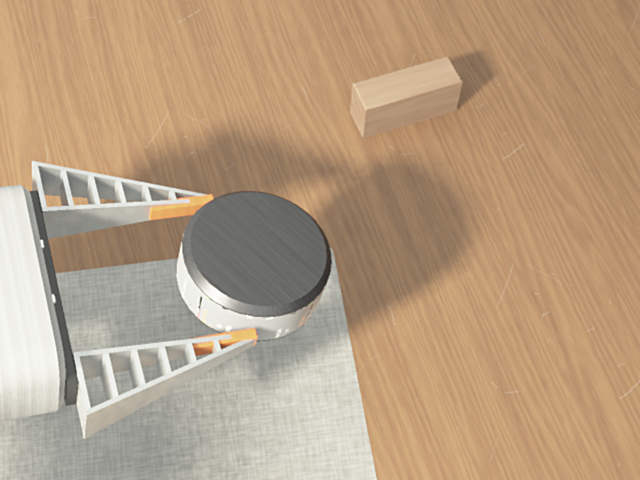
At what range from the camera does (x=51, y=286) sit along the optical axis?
1.817ft

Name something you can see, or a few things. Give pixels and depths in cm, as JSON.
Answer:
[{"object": "block", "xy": [405, 97], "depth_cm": 75.9}]

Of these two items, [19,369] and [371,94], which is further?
[371,94]

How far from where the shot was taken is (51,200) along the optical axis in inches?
29.45

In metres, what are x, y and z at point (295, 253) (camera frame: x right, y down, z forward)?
(-0.014, 0.008, 0.594)

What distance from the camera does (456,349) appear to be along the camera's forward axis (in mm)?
697

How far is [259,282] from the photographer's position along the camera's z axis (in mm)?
577

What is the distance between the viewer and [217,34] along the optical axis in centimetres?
83.1

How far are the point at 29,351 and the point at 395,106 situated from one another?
35.1 centimetres

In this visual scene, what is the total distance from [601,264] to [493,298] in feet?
0.27

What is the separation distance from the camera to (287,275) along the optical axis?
58.4cm

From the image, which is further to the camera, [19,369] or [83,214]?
[83,214]

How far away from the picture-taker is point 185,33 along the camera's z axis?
83.0 centimetres

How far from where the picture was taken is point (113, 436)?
25.98 inches

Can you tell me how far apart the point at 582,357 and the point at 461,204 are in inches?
5.44

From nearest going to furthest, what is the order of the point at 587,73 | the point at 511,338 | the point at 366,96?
the point at 511,338, the point at 366,96, the point at 587,73

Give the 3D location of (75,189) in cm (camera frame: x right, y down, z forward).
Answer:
(-14.1, -2.9, 61.2)

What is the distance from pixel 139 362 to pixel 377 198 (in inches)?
10.58
